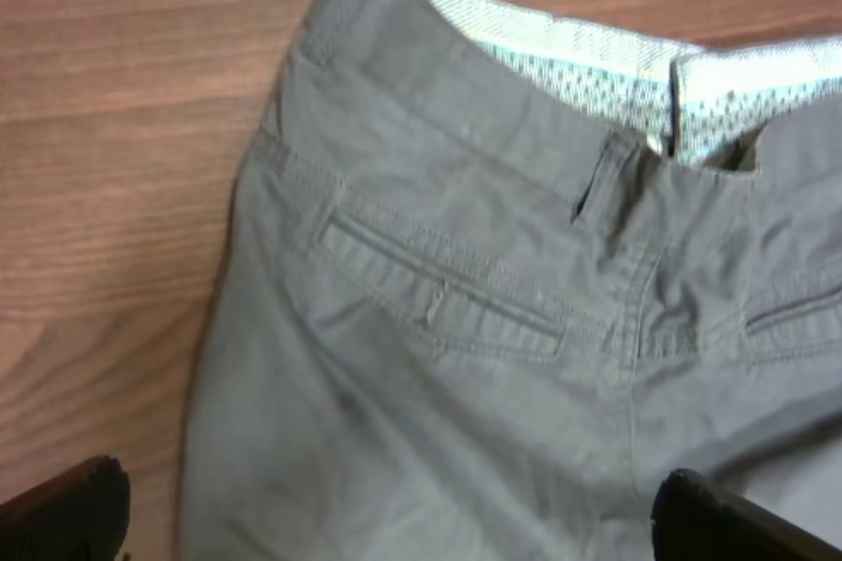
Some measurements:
Fingertips to the grey garment at pixel x=543, y=315, what's the distance? In cm, please. Reply in plain English.
Distance from the claw tips to the grey garment at pixel x=543, y=315 is estimated at 20.4 centimetres.
